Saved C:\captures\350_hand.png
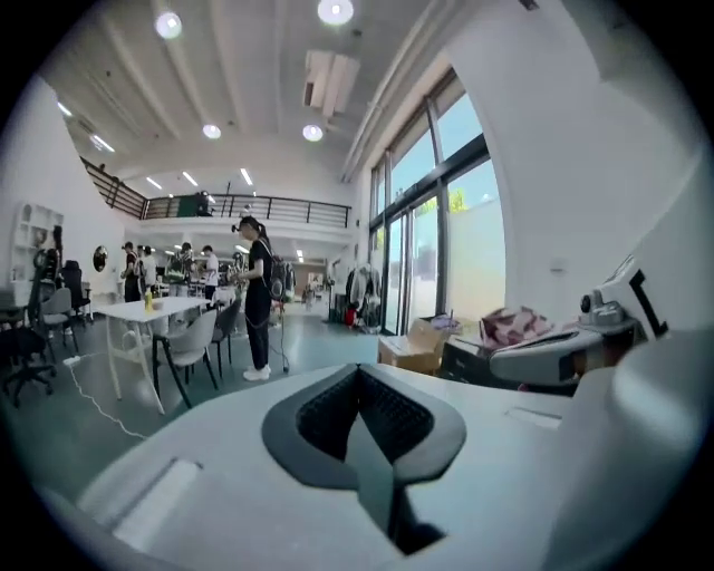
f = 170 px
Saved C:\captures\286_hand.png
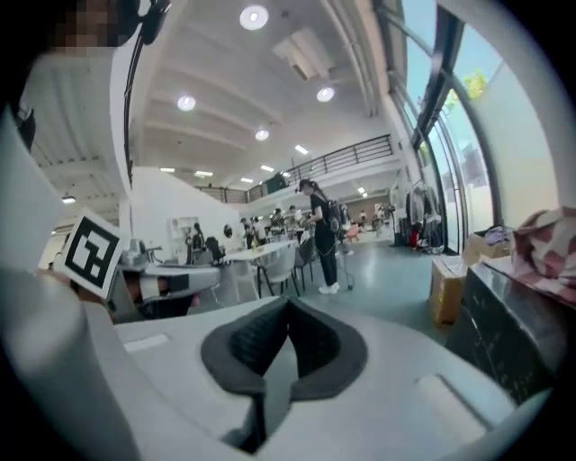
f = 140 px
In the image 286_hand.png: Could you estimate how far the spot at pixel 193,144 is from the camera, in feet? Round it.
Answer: 11 ft
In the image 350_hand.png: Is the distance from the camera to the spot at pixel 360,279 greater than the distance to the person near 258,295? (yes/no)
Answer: Yes
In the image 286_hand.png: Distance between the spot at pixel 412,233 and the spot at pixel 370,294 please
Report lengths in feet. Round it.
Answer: 8 ft
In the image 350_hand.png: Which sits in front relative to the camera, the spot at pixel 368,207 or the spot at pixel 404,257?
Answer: The spot at pixel 404,257
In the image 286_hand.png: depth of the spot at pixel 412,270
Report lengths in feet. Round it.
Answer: 6 ft
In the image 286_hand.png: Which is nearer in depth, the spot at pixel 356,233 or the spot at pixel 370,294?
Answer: The spot at pixel 370,294
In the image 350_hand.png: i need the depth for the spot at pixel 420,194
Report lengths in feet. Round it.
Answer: 8 ft
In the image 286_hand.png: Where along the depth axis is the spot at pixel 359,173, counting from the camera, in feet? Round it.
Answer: 13 ft
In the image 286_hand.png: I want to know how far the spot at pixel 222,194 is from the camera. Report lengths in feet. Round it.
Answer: 17 ft
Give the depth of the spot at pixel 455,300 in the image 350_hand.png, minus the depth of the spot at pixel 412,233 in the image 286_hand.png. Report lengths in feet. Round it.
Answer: -3 ft
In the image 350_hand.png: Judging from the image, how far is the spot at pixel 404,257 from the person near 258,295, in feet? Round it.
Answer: 7 ft
